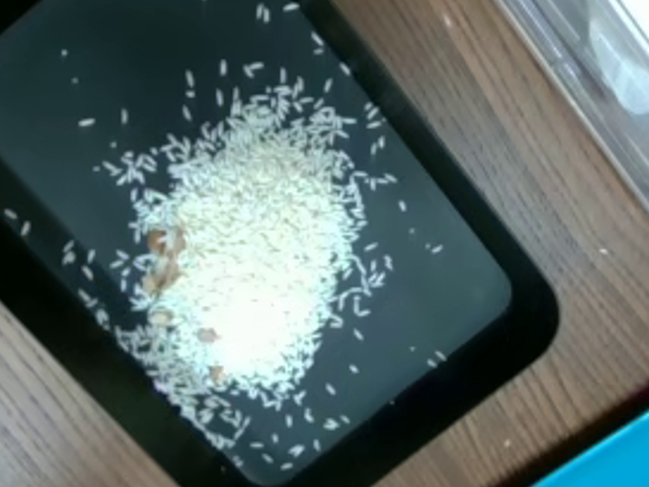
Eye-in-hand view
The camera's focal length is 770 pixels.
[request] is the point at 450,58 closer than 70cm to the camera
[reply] yep
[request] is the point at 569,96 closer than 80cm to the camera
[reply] yep
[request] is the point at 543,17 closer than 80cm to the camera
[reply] yep
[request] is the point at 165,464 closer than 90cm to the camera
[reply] yep
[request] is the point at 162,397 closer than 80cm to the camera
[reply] yep
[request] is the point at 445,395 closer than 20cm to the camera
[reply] nope
